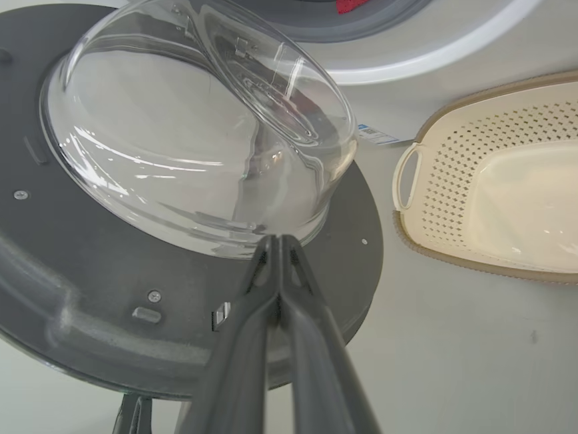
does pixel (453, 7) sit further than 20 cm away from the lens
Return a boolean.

True

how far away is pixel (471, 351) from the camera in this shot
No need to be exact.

47 cm

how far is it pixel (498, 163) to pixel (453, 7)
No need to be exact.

26 cm

